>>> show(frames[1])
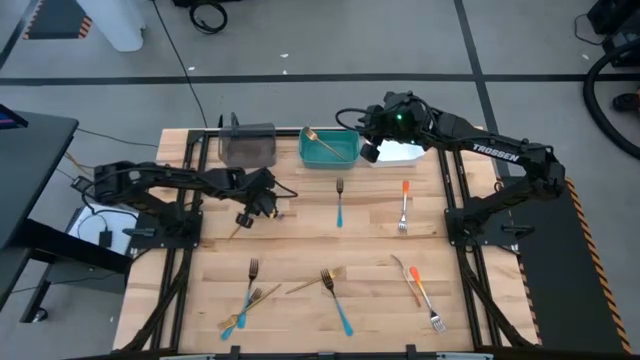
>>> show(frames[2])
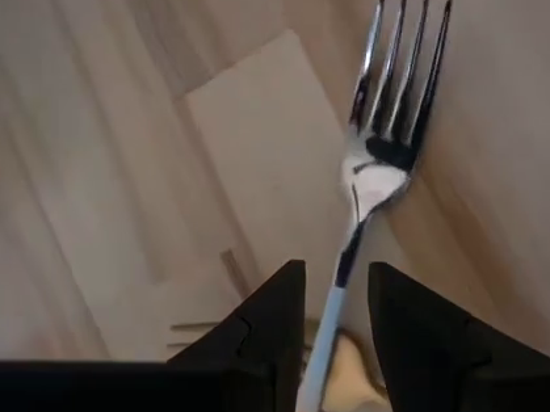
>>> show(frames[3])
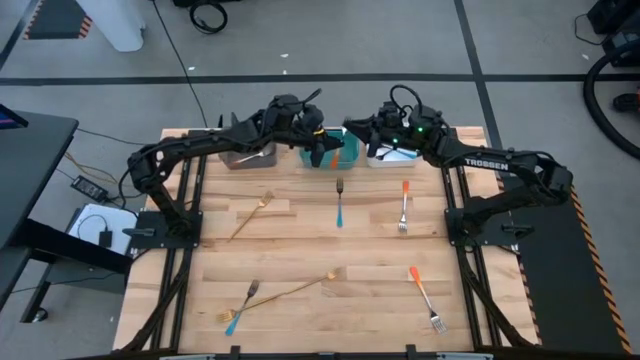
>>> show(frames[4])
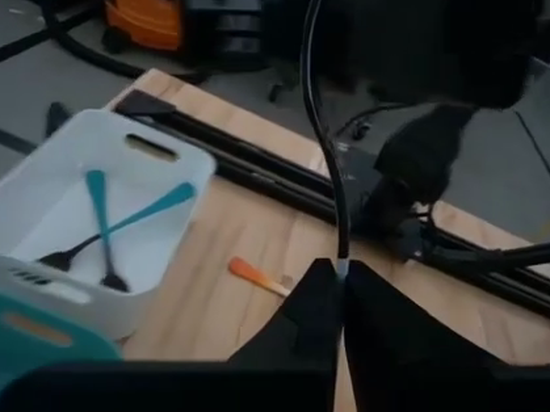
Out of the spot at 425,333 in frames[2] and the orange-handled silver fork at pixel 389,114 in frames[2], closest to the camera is the spot at 425,333 in frames[2].
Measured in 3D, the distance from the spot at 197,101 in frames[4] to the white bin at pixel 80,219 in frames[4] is 29.6 centimetres.
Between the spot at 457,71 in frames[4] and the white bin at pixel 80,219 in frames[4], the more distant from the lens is the white bin at pixel 80,219 in frames[4].
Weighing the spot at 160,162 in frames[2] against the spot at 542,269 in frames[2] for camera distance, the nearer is the spot at 542,269 in frames[2].
